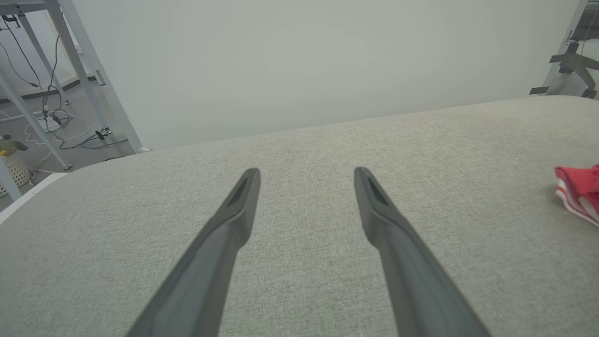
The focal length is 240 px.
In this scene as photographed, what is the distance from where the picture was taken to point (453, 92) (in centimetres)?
65.5

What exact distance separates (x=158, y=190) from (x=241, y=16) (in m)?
0.407

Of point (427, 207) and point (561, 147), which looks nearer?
point (427, 207)

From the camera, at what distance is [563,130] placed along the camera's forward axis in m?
0.333

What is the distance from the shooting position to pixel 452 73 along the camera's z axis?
0.620 metres

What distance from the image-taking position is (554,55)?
2.024ft

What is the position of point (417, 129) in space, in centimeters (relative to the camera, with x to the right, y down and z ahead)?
(18.6, -6.2, 36.9)

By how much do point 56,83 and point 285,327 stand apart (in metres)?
2.677

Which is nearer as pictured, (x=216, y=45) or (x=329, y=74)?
(x=216, y=45)

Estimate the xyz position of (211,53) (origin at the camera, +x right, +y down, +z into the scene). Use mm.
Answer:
(-200, -263, 525)

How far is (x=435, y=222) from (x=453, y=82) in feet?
1.939

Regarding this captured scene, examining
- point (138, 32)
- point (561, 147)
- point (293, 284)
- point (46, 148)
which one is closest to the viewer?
point (293, 284)

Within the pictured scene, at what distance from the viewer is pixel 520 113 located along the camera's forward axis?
395 millimetres

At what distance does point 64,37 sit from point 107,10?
0.928m

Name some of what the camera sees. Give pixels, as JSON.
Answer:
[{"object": "garment", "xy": [585, 193]}]

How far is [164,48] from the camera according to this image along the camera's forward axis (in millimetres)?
508

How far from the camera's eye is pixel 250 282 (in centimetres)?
18.9

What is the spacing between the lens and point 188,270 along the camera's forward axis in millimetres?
61
